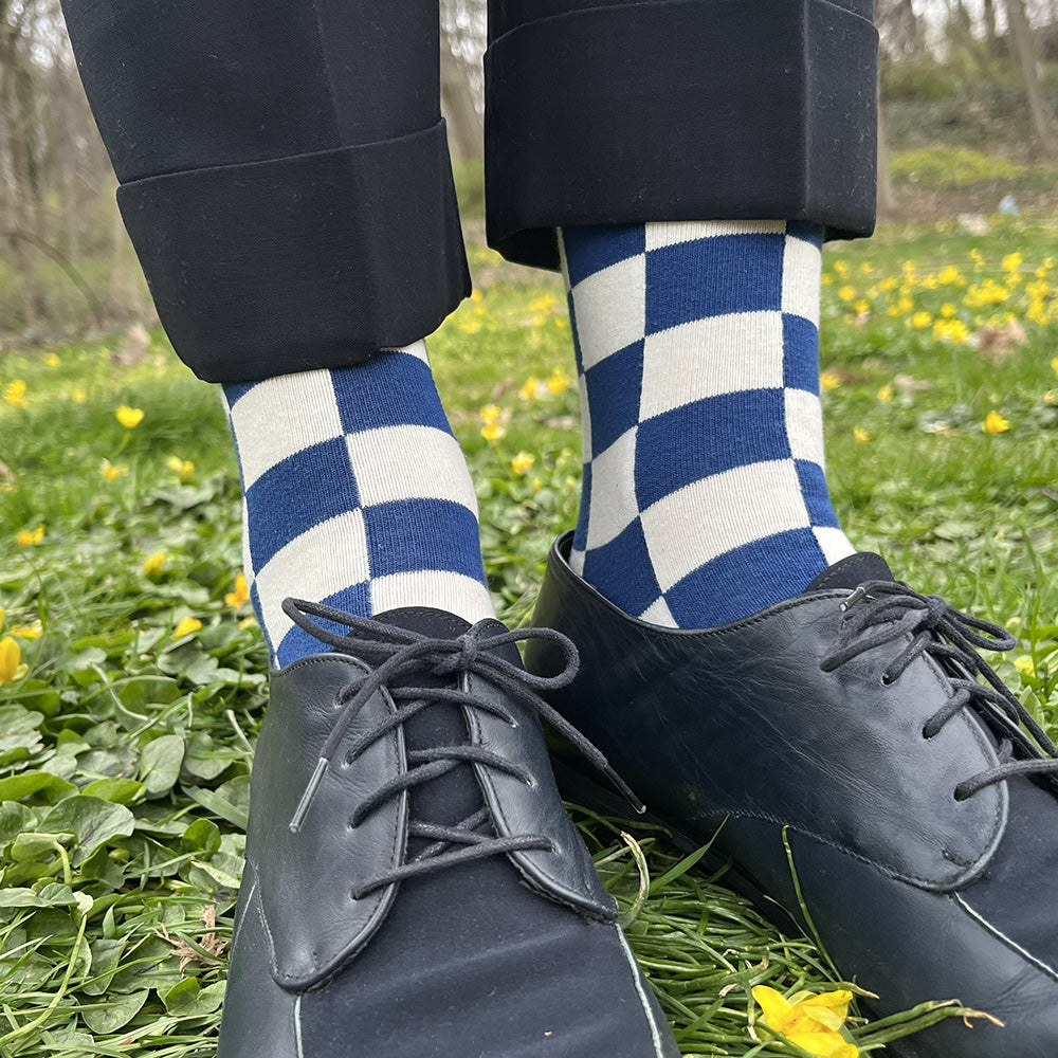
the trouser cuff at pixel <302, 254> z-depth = 500 mm
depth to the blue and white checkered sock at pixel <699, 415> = 561 mm
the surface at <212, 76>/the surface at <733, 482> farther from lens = The surface at <733, 482>
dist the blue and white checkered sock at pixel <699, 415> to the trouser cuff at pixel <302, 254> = 156 mm
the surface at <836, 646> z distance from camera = 495 mm
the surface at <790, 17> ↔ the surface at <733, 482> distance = 160 mm
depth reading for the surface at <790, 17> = 512 mm
